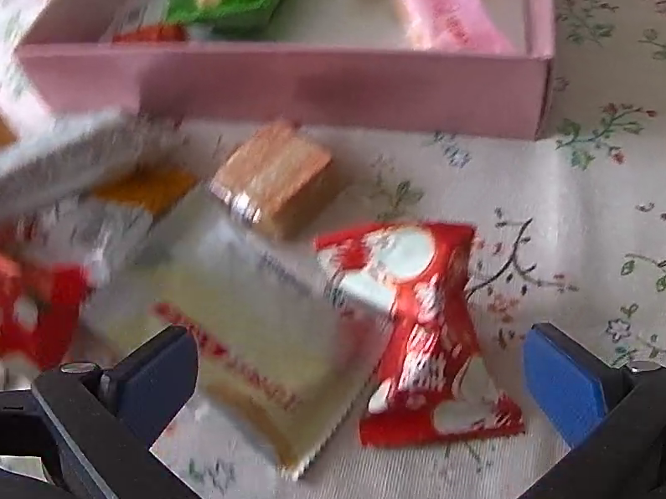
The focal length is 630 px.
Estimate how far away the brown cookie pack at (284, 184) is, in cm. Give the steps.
True size ≈ 4.1 cm
Edges: (241, 144), (317, 215)
Size in the image = √((317 − 241)² + (215 − 144)²) = 104 px
Distance from the camera = focal length × true size / size in the image = 630 × 4.1 / 104 = 24.8 cm
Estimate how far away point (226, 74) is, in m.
0.26
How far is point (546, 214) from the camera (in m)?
0.23
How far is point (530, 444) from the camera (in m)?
0.18
